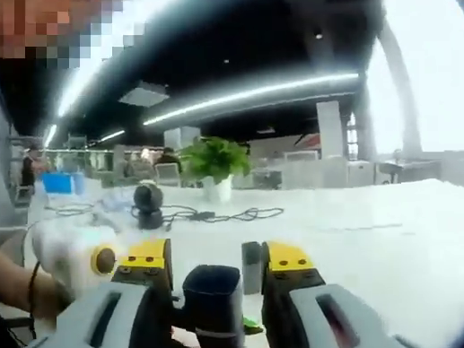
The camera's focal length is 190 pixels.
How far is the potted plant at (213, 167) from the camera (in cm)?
92.0
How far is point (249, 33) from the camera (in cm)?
243.1
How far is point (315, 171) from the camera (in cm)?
130.8
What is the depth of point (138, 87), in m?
3.595
